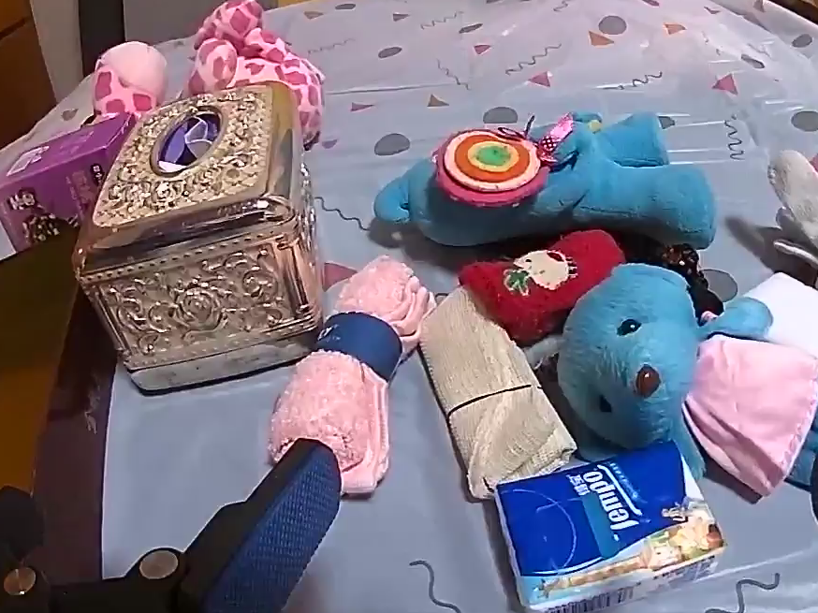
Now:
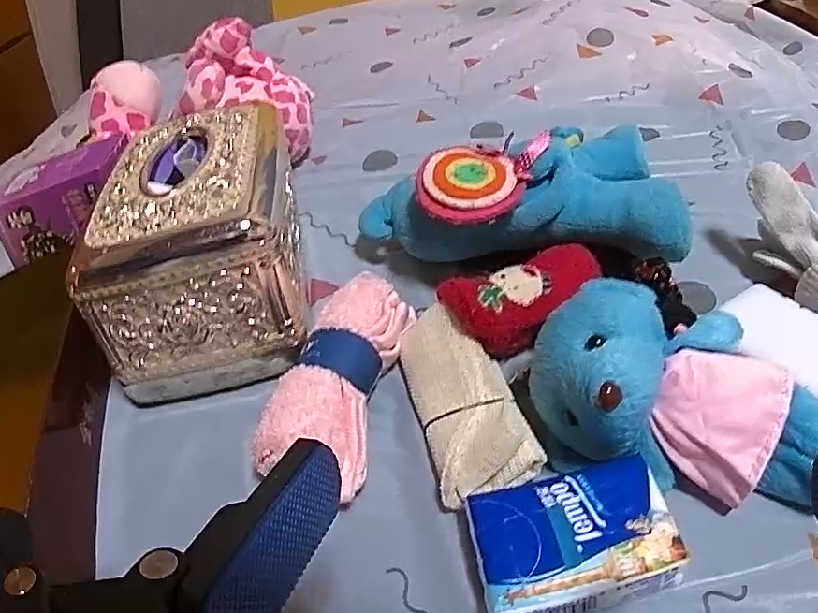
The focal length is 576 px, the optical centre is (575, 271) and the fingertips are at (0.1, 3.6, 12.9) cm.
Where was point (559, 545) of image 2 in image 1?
[595, 535]
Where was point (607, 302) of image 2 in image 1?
[640, 287]
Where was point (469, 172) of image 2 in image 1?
[491, 155]
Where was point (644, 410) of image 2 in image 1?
[678, 396]
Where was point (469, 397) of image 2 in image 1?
[495, 383]
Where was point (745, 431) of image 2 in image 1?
[778, 419]
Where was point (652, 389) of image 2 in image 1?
[688, 375]
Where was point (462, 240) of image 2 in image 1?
[484, 223]
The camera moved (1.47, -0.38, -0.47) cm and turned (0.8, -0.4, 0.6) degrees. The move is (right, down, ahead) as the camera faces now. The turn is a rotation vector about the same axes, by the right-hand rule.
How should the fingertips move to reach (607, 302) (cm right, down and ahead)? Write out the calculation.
Match in image 1: (640, 287)
Lens distortion: small
With the camera's turn undone = (640, 287) rotated by (-0.8, 0.4, -0.6) degrees = (644, 294)
Shift in x = 644 - 607 = 37 px
Pixels from centre = 644 - 575 = 69 px
Depth = (focal length * move right - pixels from centre * move ahead) / shift = (576 * 1.47 - 69 * (-0.47)) / 37 = (846.72 - (-32.43)) / 37 = 879.15 / 37 = 23.8 cm
Right of the camera = (x - centre x) * depth / focal length = (607 - 575) * 23.8 / 576 = 1.3 cm
Down from the camera = (y - centre y) * depth / focal length = (302 - 271) * 23.8 / 576 = 1.3 cm
From the fingertips = (right, down, depth) - fingertips = (1.3, 1.3, 23.8) - (0.1, 3.6, 12.9) = (1.2, -2.3, 10.9) cm
Between the fingers? no
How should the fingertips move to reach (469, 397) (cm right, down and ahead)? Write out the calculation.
Match in image 1: (495, 383)
Lens distortion: small
With the camera's turn undone = (495, 383) rotated by (-0.8, 0.4, -0.6) degrees = (500, 392)
Shift in x = 500 - 469 = 31 px
Pixels from centre = 500 - 575 = -75 px
Depth = (focal length * move right - pixels from centre * move ahead) / shift = (576 * 1.47 - (-75) * (-0.47)) / 31 = (846.72 - 35.25) / 31 = 811.47 / 31 = 26.2 cm
Right of the camera ~ -5.0 cm
Down from the camera ~ 5.9 cm
From the fingertips = (right, down, depth) - fingertips = (-5.0, 5.9, 26.2) - (0.1, 3.6, 12.9) = (-5.1, 2.3, 13.3) cm
Between the fingers? no
